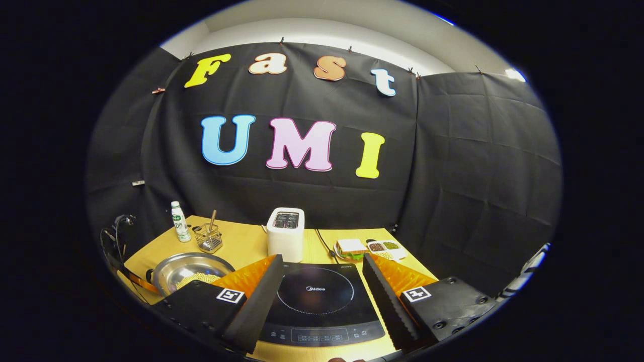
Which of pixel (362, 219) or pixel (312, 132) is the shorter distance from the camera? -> pixel (312, 132)
